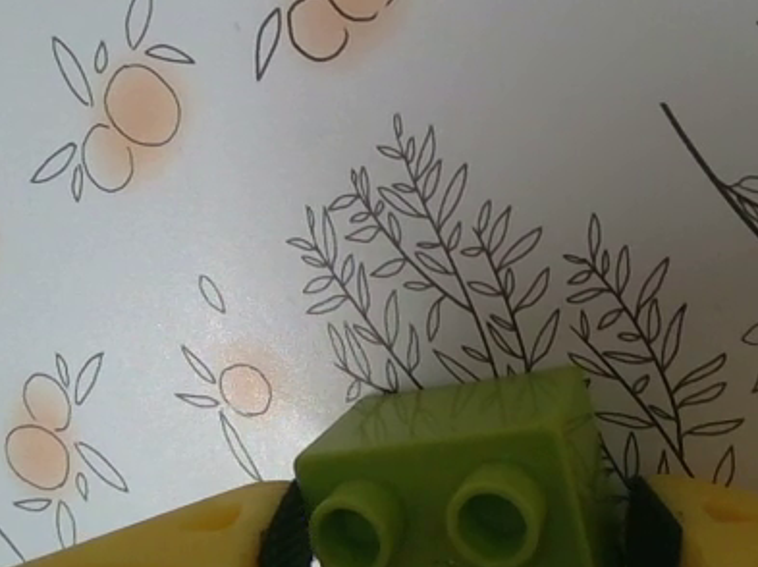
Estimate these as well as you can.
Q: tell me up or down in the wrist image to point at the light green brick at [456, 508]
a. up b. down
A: a
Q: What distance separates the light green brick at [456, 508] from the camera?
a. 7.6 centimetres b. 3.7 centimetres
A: a
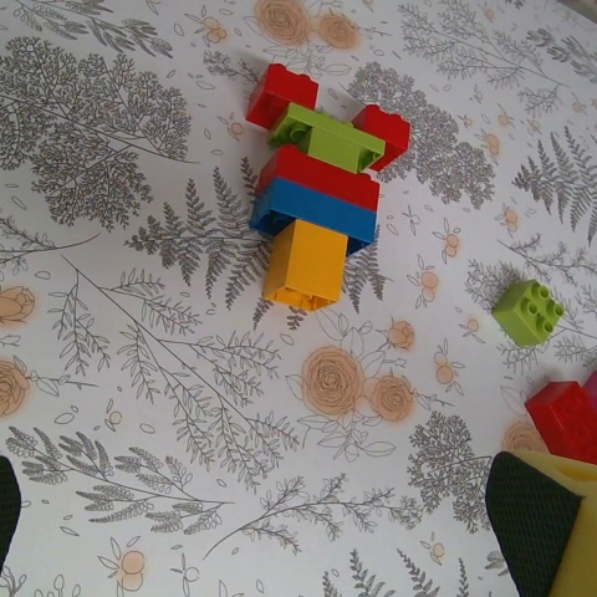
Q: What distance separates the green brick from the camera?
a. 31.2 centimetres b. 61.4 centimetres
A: a
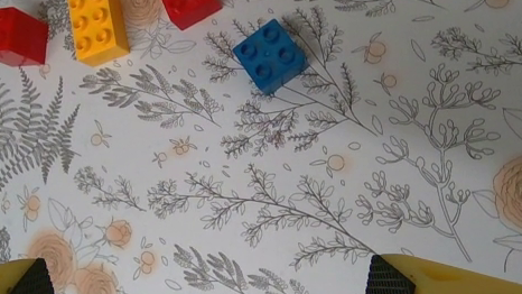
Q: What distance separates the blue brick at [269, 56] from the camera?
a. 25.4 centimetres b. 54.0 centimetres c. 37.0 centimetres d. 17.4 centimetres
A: a
